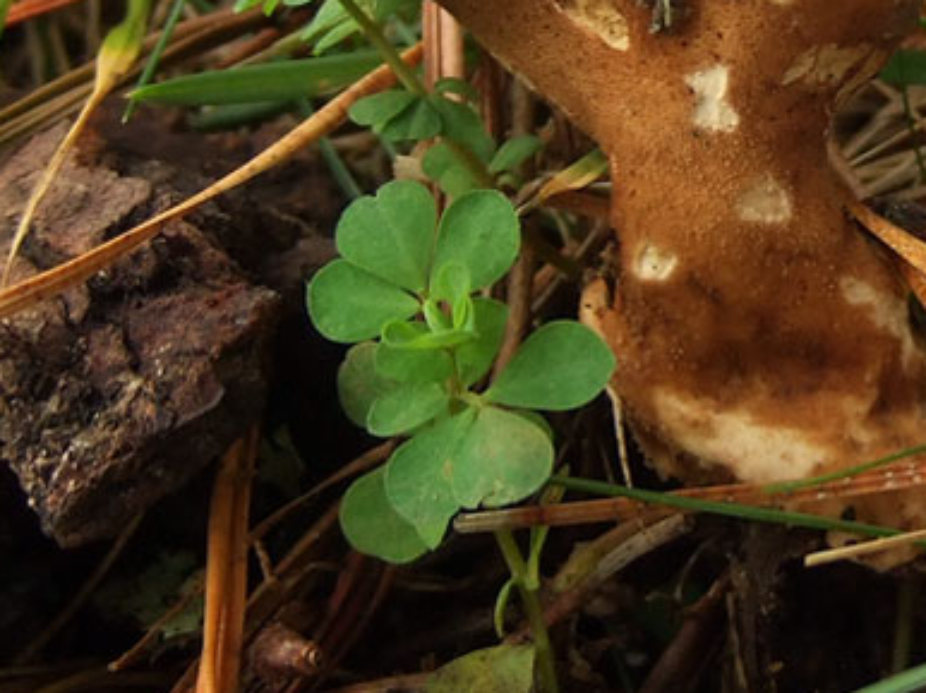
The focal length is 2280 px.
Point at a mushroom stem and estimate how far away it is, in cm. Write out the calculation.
Position in the image: (756, 317)
Opposite edges: (641, 145), (900, 523)
Size in pixels = sqrt((900 - 641)^2 + (523 - 145)^2) = 458 px
True size: about 3.5 cm
Distance = focal length * true size / size in pixels = 2280 * 3.5 / 458 = 17.4 cm
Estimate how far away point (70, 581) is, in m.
0.182
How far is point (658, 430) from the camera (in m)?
0.178
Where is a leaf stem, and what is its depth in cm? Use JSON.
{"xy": [540, 648], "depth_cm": 16.8}
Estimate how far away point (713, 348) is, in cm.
17.6
